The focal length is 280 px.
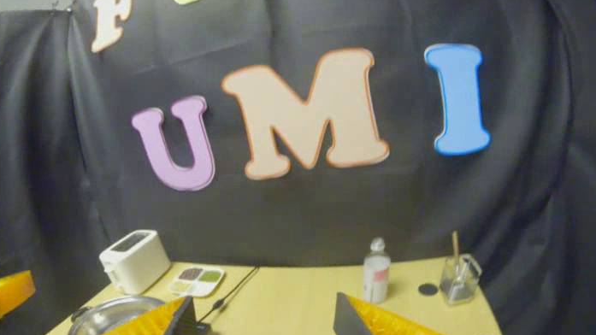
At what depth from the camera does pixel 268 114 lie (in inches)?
25.81

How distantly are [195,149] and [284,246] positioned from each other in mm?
404

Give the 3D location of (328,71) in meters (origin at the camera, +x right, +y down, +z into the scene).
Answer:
(0.076, -0.254, 0.602)

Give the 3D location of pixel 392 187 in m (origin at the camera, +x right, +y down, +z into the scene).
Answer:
(0.238, 0.053, 0.660)

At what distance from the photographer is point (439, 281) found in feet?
1.912

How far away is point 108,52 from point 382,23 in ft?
2.676

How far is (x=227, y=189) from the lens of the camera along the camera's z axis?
2.420 feet

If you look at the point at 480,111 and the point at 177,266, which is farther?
the point at 177,266

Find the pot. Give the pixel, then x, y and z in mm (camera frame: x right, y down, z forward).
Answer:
(103, 315), at (-448, 392, 430)

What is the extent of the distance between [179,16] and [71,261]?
1.088 meters

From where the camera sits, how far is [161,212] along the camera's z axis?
807mm

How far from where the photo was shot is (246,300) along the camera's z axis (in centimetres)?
59.7

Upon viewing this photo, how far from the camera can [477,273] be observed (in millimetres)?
463

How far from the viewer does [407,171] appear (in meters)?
0.643

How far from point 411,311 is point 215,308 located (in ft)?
1.489

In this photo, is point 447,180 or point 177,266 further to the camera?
point 177,266

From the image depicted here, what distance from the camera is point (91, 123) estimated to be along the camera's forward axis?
749mm
